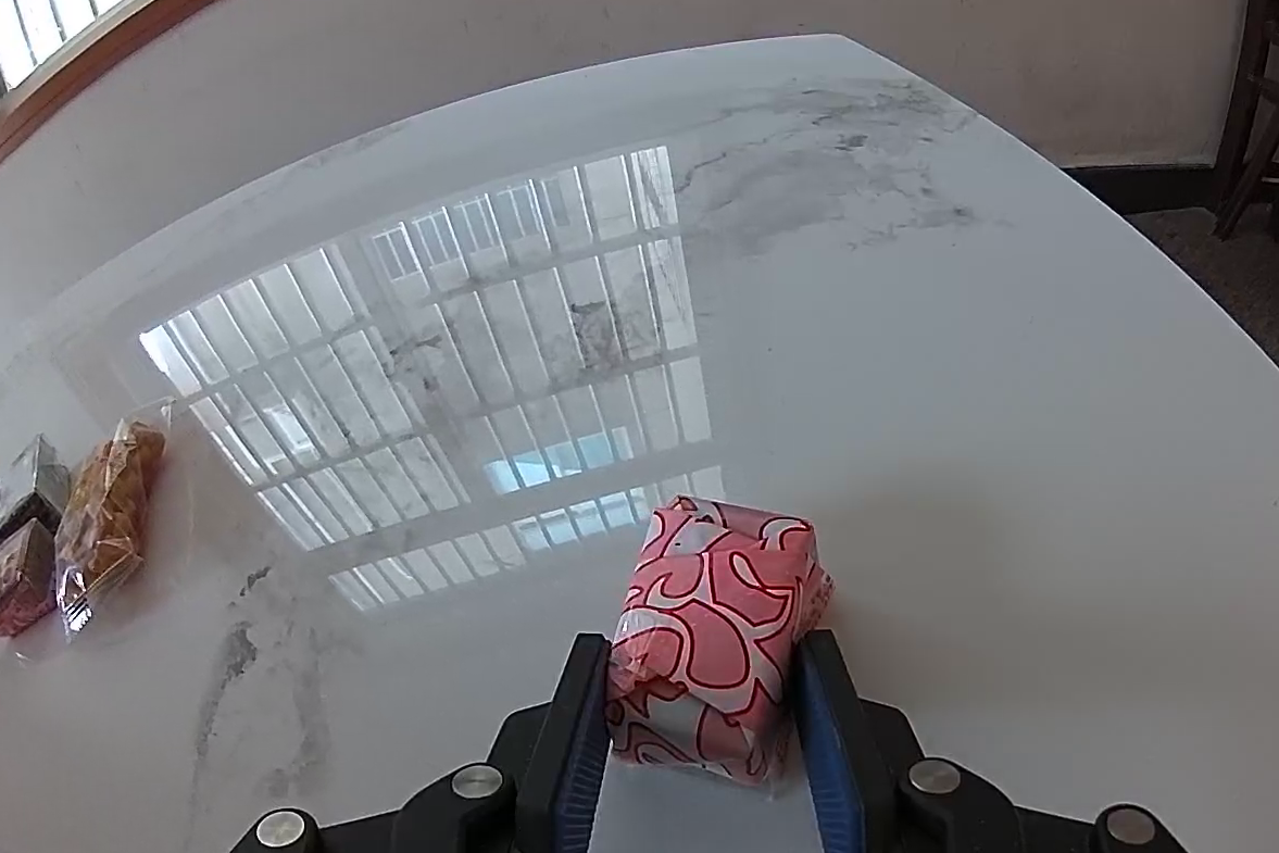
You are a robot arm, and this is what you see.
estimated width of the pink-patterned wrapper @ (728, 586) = 3.0cm
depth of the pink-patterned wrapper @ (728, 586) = 11.4cm
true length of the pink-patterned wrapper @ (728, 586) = 4.8cm
